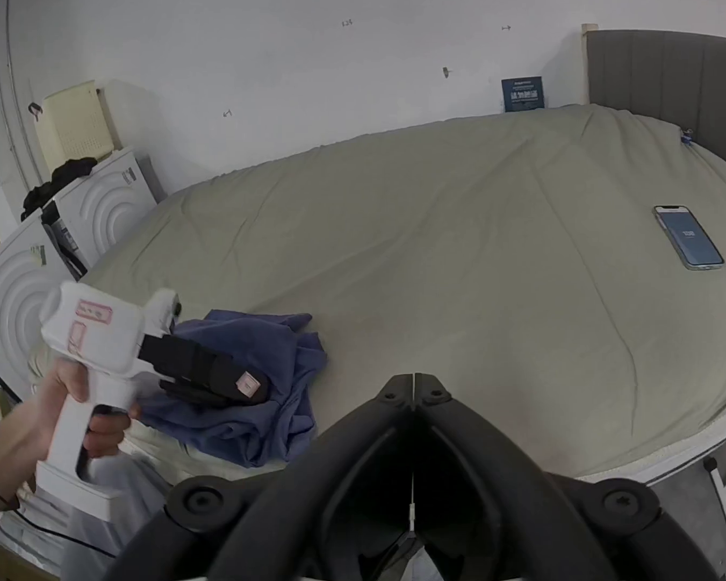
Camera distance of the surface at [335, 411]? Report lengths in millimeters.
286
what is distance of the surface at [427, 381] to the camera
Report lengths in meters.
0.104
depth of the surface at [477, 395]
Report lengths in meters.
0.252
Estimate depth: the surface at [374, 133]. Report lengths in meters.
1.063
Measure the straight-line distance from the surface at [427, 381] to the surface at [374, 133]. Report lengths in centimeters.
114.6
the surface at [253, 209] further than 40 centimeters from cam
Yes
